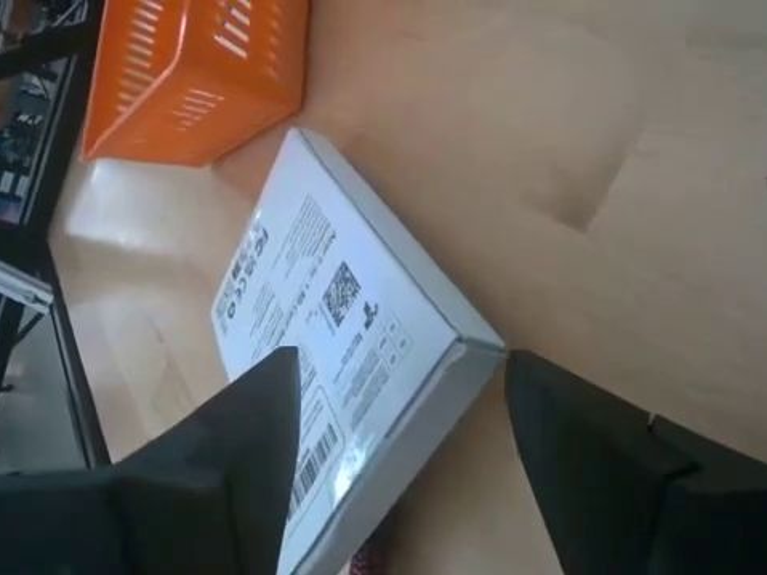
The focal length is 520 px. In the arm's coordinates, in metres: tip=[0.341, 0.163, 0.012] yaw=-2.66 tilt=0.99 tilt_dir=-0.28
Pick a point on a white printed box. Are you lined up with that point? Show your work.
White printed box: pixel (337, 289)
Where the gripper would land if it went straight down: (426, 374)
Gap right in the image ≈ -0.027 m
Gap up in the image ≈ 0.023 m
Image right, in the arm's axes = (cos(yaw), sin(yaw)) = (cos(-2.66), sin(-2.66)) = (-0.886, -0.463)
Image up, in the arm's axes = (-sin(yaw), cos(yaw)) = (0.463, -0.886)
Move = gap right × image right + gap up × image up = -0.027 × (-0.886, -0.463) + 0.023 × (0.463, -0.886) = (0.035, -0.008) m
Goal = tip + move = (0.341, 0.163) + (0.035, -0.008) = (0.376, 0.155) m
Distance to move = √(0.035² + (-0.008)²) = 0.036 m
Lined up (within 0.02 m)? 0.036 ≥ 0.02, so no
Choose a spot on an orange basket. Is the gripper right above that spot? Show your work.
Orange basket: pixel (197, 72)
Where the gripper would land if it went straight down: (426, 374)
Gap right in the image ≈ -0.085 m
Gap up in the image ≈ 0.109 m
Image right, in the arm's axes = (cos(yaw), sin(yaw)) = (cos(-2.66), sin(-2.66)) = (-0.886, -0.463)
Image up, in the arm's axes = (-sin(yaw), cos(yaw)) = (0.463, -0.886)
Move = gap right × image right + gap up × image up = -0.085 × (-0.886, -0.463) + 0.109 × (0.463, -0.886) = (0.126, -0.057) m
Goal = tip + move = (0.341, 0.163) + (0.126, -0.057) = (0.467, 0.106) m
Distance to move = √(0.126² + (-0.057)²) = 0.138 m
Lined up (within 0.02 m)? 0.138 ≥ 0.02, so no
